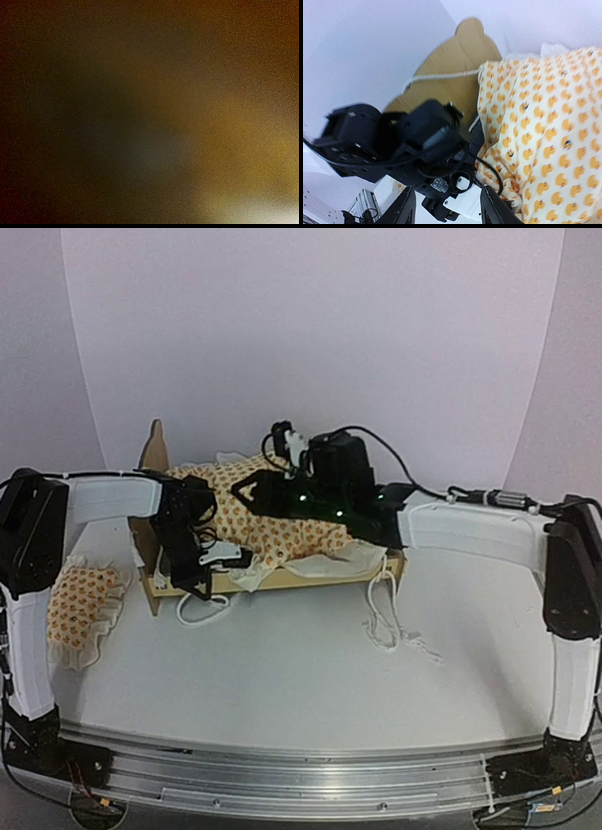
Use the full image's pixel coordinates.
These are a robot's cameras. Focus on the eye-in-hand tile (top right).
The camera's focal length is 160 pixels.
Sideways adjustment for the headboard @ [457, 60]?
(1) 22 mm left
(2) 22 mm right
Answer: 2
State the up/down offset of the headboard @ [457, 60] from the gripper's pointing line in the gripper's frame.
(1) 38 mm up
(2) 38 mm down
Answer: 1
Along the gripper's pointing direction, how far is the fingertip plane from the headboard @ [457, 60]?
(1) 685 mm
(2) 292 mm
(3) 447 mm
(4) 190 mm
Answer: 2
